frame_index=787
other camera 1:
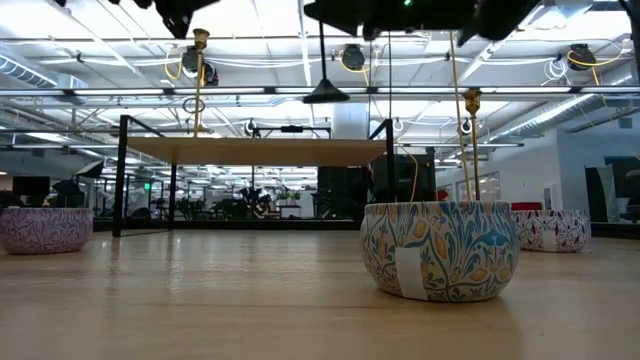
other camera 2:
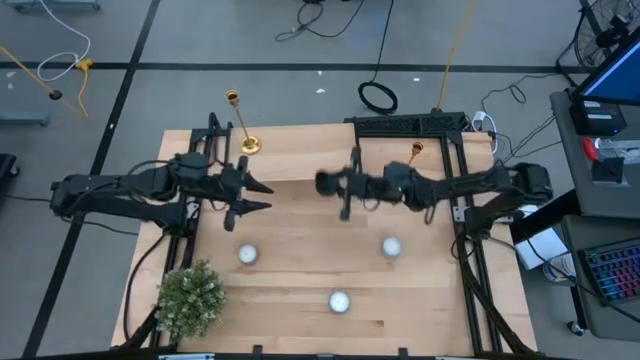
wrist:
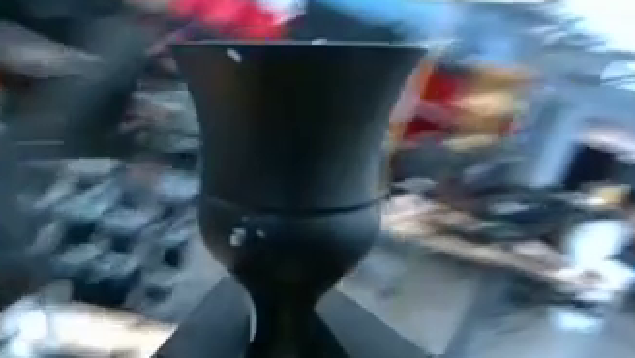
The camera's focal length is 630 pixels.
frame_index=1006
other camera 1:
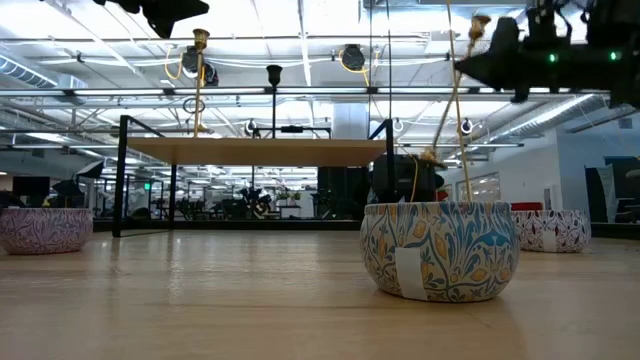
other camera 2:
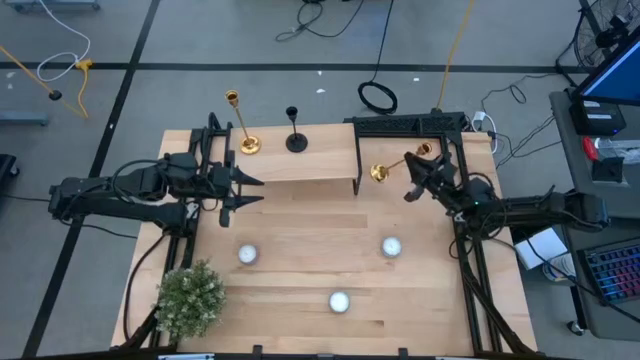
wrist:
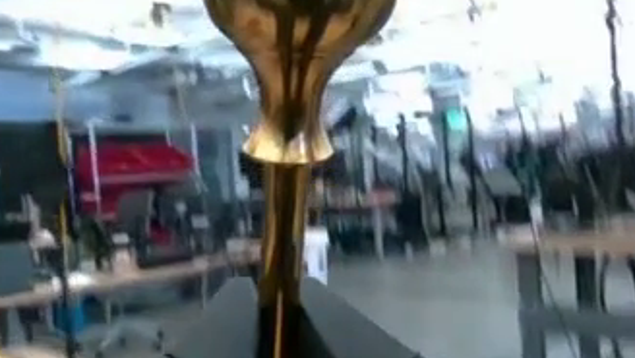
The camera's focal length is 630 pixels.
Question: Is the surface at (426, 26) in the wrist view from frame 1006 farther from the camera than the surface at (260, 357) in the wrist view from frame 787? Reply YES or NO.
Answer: YES

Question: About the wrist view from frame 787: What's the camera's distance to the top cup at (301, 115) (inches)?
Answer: 3 inches

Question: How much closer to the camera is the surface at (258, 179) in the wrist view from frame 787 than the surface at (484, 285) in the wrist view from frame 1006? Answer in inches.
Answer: 212 inches

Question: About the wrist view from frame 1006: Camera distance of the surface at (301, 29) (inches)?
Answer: 3 inches

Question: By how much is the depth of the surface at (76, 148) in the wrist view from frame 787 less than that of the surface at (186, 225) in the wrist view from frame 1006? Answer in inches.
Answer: 112 inches

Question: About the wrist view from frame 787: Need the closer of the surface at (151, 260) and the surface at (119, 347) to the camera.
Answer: The surface at (119, 347)

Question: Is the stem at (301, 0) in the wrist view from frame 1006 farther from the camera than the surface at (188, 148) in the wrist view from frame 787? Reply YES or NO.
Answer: NO

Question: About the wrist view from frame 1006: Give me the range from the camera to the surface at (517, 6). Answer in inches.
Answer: 178 inches

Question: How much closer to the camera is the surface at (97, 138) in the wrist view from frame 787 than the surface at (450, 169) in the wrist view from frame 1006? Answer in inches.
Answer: 207 inches

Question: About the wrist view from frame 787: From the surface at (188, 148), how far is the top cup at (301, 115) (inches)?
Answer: 9 inches

